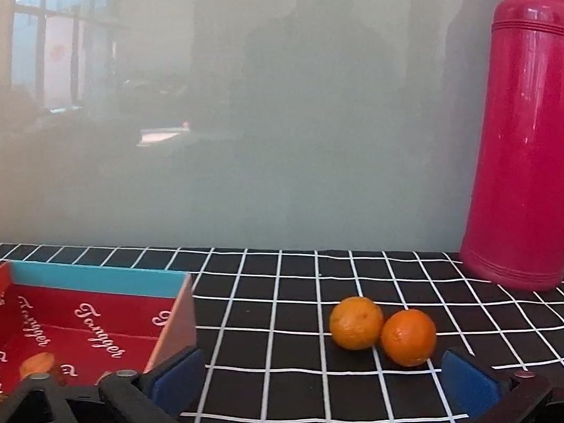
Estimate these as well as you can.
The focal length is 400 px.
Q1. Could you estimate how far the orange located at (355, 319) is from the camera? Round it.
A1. About 27 cm from the camera.

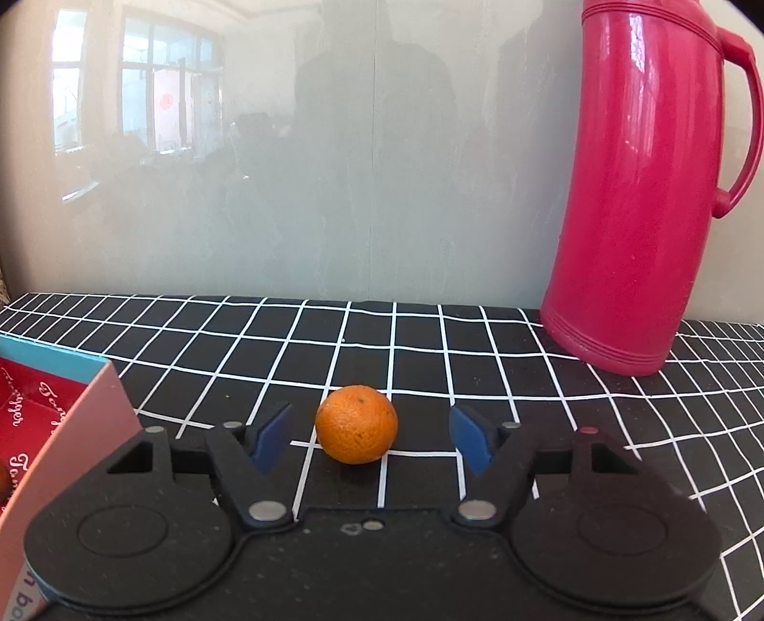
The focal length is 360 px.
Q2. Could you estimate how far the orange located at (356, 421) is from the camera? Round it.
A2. About 15 cm from the camera.

